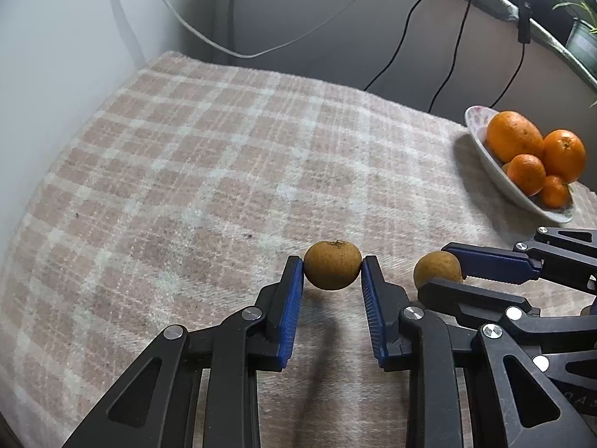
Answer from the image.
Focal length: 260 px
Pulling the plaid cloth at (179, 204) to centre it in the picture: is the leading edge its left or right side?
right
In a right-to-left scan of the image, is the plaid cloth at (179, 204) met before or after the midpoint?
after
